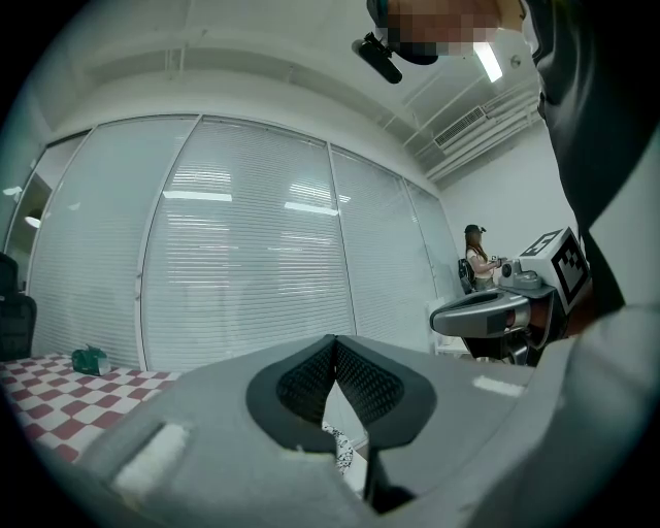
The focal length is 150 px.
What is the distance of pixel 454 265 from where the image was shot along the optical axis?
1.84 metres

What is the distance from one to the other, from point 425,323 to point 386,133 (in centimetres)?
291.2

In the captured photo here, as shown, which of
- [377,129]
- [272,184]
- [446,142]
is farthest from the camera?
[377,129]

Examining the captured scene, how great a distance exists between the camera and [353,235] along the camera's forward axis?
3.468ft

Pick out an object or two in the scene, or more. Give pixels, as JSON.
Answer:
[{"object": "cushion", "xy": [340, 449]}]

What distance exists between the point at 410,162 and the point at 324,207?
2236 mm

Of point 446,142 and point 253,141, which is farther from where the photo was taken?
point 446,142

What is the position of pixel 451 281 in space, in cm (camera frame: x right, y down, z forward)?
(150.0, 28.1, 165.7)

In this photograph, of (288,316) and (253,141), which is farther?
(253,141)

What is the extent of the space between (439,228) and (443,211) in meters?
0.64

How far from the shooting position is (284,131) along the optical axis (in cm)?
106.9

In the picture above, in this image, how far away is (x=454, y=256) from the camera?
193.3cm

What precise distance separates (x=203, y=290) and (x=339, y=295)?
69.8 cm

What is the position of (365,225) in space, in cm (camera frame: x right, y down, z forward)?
(25.8, -25.6, 115.4)

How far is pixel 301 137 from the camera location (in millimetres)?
1144

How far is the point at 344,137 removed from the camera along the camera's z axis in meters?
1.47

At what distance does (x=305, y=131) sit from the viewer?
3.801ft

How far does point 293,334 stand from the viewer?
0.70m
